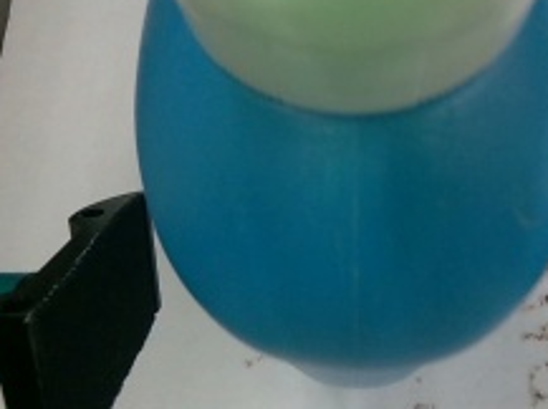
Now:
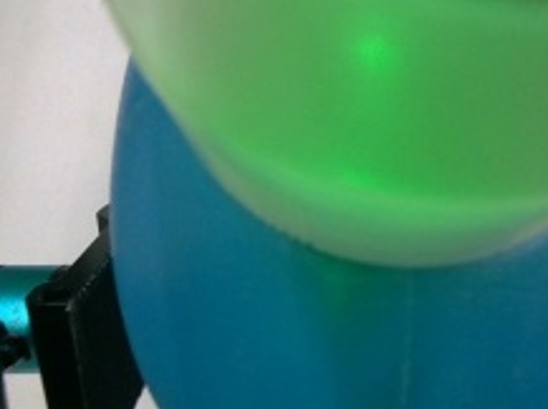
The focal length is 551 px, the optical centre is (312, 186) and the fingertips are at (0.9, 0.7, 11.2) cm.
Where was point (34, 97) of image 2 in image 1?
[64, 82]
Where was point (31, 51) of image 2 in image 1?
[61, 40]
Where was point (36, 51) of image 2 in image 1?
[66, 39]
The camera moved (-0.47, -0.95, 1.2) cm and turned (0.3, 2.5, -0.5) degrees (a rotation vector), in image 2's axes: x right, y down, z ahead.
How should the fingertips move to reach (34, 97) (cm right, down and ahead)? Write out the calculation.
In image 1: (64, 82)
Lens distortion: small
Corrected for the turn = (64, 82) rotated by (-0.3, -2.5, 0.5) degrees = (36, 81)
Shift in y = 81 - 97 = -16 px
Pixels from centre = 81 - 186 = -105 px
Depth = (focal length × move down - pixels from centre × move ahead) / shift = (551 × (-0.95) - (-105) × 1.2) / (-16) = (-523.45 - (-126)) / (-16) = -397.45 / (-16) = 24.8 cm
Right of the camera = (x - centre x) × depth / focal length = (34 - 312) × 24.8 / 551 = -12.5 cm
Down from the camera = (y - centre y) × depth / focal length = (97 - 186) × 24.8 / 551 = -4.0 cm
Offset = (right, down, depth) - fingertips = (-12.5, -4.0, 24.8) - (0.9, 0.7, 11.2) = (-13.4, -4.7, 13.6) cm
Would the fingertips close on that exact spot? no
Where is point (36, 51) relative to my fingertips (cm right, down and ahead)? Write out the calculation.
In image 1: (66, 39)
Lens distortion: small
Corrected for the turn = (66, 39) rotated by (-0.3, -2.5, 0.5) degrees = (38, 37)
Shift in y = 37 - 51 = -14 px
Pixels from centre = 37 - 186 = -149 px
Depth = (focal length × move down - pixels from centre × move ahead) / shift = (551 × (-0.95) - (-149) × 1.2) / (-14) = (-523.45 - (-178.8)) / (-14) = -344.65 / (-14) = 24.6 cm
Right of the camera = (x - centre x) × depth / focal length = (36 - 312) × 24.6 / 551 = -12.3 cm
Down from the camera = (y - centre y) × depth / focal length = (51 - 186) × 24.6 / 551 = -6.0 cm
Offset = (right, down, depth) - fingertips = (-12.3, -6.0, 24.6) - (0.9, 0.7, 11.2) = (-13.2, -6.7, 13.4) cm
Would the fingertips close on that exact spot? no
